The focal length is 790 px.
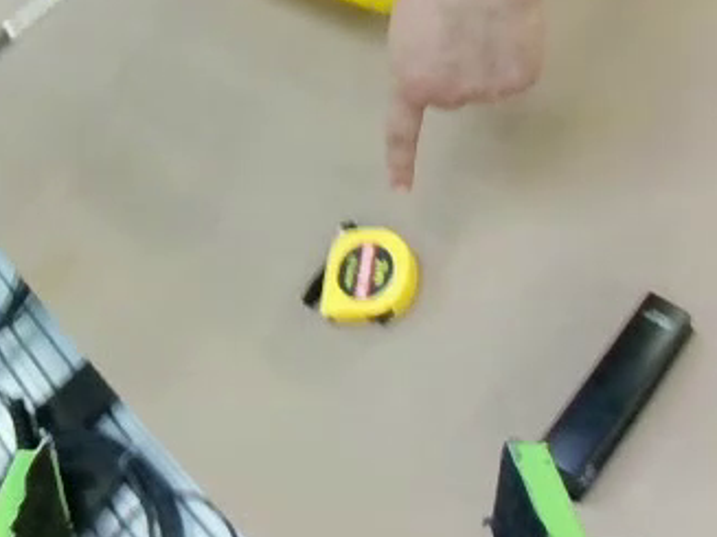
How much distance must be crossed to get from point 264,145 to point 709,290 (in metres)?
0.340

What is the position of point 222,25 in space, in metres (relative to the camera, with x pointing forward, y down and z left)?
(0.670, -0.214, 0.118)

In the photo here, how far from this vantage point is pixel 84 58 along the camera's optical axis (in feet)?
2.401

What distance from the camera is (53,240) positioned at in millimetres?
654

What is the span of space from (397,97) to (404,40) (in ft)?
0.115

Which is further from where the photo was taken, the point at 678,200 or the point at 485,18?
the point at 678,200

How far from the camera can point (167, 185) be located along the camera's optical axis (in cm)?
62.6

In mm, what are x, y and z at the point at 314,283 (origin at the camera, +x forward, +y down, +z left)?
(531, 10, 29)

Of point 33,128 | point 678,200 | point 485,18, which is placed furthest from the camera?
point 33,128

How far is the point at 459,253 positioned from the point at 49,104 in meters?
0.453

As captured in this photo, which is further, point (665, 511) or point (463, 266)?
point (463, 266)

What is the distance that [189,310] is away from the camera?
1.882 feet

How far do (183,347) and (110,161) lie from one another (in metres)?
0.200

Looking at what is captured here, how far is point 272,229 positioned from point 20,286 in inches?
15.83

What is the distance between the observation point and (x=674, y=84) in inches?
19.27

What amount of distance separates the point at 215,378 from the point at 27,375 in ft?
1.205

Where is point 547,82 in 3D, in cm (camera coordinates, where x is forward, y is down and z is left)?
(52.7, -12.6, -13.1)

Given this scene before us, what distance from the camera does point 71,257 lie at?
63.8cm

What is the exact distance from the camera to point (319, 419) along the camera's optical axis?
0.505 m

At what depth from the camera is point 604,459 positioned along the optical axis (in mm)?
405

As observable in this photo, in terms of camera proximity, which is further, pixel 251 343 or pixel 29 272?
pixel 29 272

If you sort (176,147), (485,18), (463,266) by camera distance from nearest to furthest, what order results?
(485,18)
(463,266)
(176,147)

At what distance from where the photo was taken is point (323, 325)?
20.79 inches
